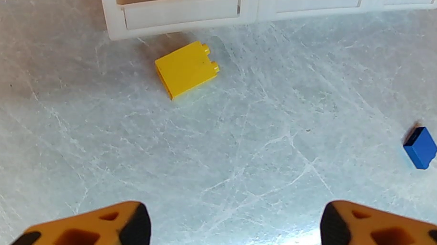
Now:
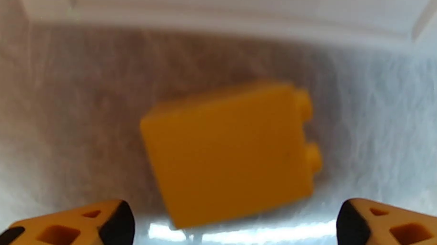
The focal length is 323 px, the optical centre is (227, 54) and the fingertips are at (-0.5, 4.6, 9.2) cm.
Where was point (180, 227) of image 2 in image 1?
[174, 96]
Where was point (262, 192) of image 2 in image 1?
[198, 76]
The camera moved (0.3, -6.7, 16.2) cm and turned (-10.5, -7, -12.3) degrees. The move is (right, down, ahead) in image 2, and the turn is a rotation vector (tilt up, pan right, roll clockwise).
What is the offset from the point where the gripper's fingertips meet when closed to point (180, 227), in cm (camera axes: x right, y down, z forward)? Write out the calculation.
In image 1: (174, 96)
Lens distortion: too large to triangulate
Depth by eye ~ 7.4 cm
Right of the camera ~ -1.2 cm
Down from the camera ~ 4.5 cm
Offset = (right, down, depth) - fingertips = (-1.2, 4.5, 7.4) - (-0.5, 4.6, 9.2) = (-0.7, -0.1, -1.8) cm
Between the fingers? yes
